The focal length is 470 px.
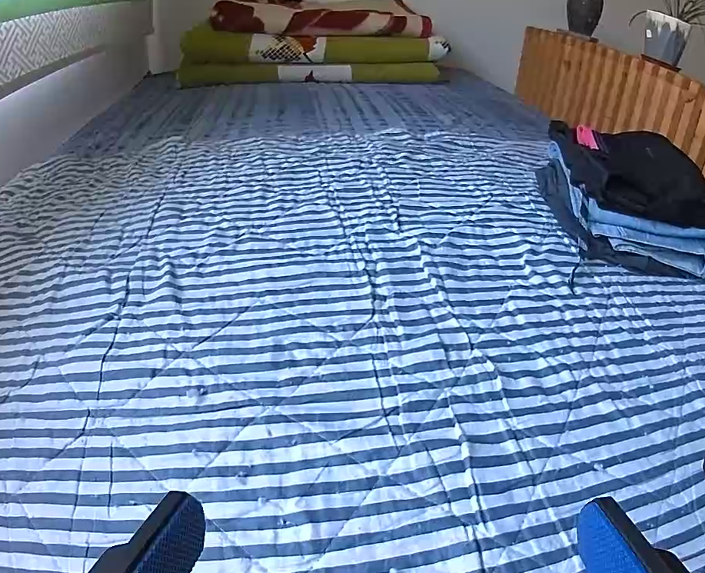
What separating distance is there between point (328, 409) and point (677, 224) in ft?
1.738

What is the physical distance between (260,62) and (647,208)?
1390 millimetres

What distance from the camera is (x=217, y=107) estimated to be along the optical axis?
1.254m

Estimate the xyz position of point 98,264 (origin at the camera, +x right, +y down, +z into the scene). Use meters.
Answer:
(-0.339, -0.039, 0.569)

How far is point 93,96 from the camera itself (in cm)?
122.1

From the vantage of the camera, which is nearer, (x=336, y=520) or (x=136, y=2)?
(x=336, y=520)

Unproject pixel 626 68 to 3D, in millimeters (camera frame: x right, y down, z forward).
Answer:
(734, -641, 1064)

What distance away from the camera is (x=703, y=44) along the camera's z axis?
175.8 cm

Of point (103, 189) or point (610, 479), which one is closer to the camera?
point (610, 479)

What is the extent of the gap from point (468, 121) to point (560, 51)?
634 mm

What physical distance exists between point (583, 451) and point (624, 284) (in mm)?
304

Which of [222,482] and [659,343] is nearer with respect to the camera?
[222,482]

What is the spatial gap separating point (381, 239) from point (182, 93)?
1.263 metres

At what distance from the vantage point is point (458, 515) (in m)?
0.290

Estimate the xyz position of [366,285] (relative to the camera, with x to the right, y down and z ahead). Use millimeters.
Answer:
(15, -1, 519)

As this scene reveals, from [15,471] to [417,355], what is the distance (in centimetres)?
38.1

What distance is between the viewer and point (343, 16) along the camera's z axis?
4.893ft

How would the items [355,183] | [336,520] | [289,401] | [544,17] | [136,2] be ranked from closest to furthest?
[336,520], [289,401], [355,183], [136,2], [544,17]

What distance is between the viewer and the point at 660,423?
0.355 metres

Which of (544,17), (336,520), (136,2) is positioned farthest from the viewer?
(544,17)

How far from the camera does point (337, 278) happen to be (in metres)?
0.532

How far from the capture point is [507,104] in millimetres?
1434

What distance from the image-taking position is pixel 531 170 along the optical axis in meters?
0.873
